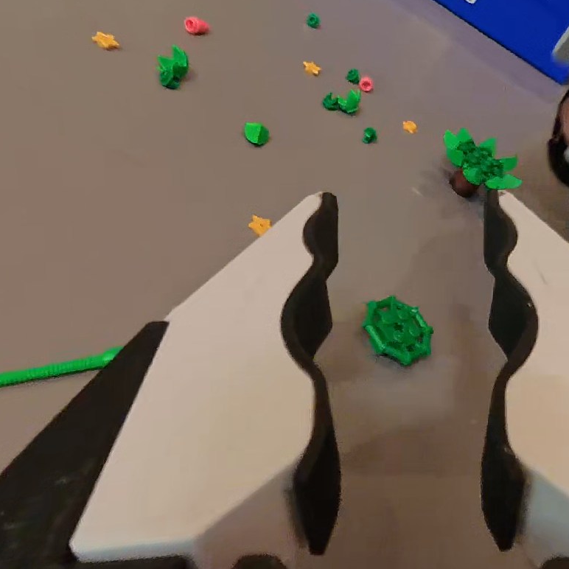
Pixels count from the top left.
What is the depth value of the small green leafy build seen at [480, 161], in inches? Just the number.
12.0

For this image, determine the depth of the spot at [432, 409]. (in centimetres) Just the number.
21.5

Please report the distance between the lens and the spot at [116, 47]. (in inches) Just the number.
11.2

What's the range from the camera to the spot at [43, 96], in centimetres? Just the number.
24.9

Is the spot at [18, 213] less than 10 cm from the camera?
No

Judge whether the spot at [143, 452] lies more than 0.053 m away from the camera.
Yes

